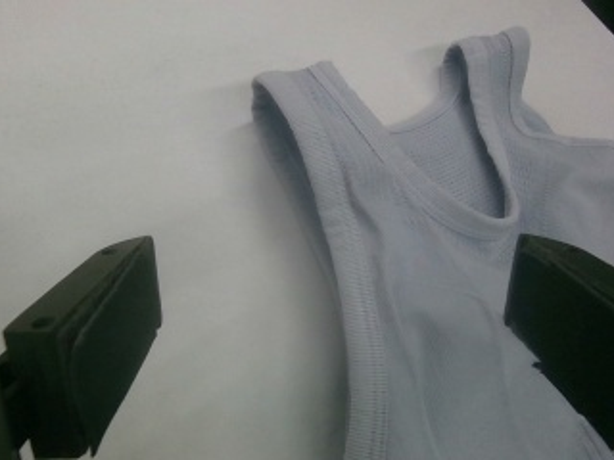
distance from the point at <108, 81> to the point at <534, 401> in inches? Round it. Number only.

11

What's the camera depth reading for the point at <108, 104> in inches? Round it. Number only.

8

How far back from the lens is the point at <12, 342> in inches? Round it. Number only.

2

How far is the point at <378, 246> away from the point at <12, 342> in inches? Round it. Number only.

7

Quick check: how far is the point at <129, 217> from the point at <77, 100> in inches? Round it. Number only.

3

